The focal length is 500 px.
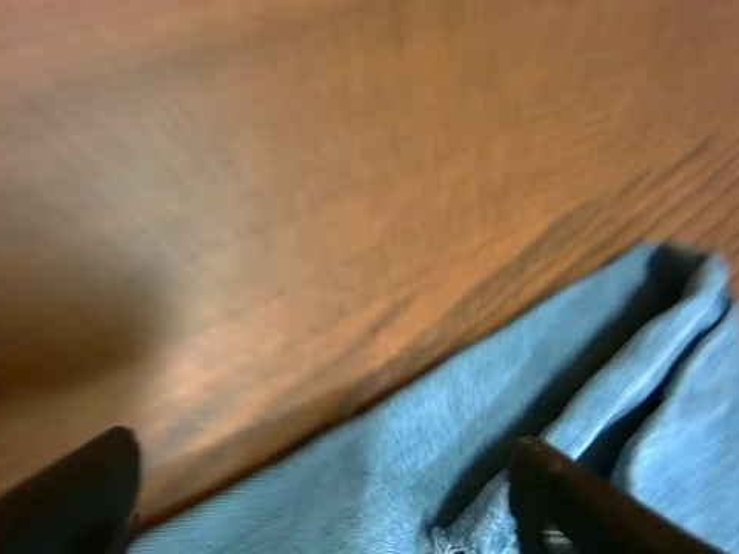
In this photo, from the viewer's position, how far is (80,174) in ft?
0.401

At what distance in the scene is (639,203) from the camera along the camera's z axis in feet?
0.751

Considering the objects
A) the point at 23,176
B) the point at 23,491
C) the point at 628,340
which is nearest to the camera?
the point at 23,491

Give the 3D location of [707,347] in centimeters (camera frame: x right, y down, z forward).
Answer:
(13.7, 2.9, 21.3)

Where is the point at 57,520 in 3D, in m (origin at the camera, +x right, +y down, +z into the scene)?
(-0.043, 0.034, 0.065)

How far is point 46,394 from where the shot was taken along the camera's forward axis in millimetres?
117

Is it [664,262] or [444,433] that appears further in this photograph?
[664,262]

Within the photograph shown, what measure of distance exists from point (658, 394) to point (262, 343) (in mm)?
159

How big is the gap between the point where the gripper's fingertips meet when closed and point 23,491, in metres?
0.049

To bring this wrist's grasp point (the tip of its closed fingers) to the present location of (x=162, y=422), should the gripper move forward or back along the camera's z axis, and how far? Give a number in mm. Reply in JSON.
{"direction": "forward", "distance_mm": 35}

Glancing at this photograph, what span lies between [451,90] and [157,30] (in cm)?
10.0

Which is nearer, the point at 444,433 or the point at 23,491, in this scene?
the point at 23,491

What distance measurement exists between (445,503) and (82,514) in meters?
0.125

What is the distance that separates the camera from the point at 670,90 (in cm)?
24.3

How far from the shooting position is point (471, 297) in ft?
0.595

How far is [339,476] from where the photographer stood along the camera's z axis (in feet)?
0.498

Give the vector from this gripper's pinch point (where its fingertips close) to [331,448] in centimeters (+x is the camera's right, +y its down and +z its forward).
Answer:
(-0.3, 1.8, 5.6)

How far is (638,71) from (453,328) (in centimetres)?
15.3

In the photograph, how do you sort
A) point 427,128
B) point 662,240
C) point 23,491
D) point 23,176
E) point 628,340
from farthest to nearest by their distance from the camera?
point 662,240, point 628,340, point 427,128, point 23,176, point 23,491

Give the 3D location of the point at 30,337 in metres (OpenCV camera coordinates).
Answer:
(-0.083, 0.015, 0.115)

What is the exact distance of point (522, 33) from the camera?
200 millimetres

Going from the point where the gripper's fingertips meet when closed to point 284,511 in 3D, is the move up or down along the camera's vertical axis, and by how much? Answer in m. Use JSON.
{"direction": "down", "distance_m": 0.034}

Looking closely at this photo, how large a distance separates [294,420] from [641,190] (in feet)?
0.599

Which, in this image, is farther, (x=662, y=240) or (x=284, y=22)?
(x=662, y=240)

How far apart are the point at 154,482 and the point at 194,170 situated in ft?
0.280

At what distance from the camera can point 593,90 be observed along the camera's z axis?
0.218m

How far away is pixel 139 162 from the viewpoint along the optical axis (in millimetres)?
129
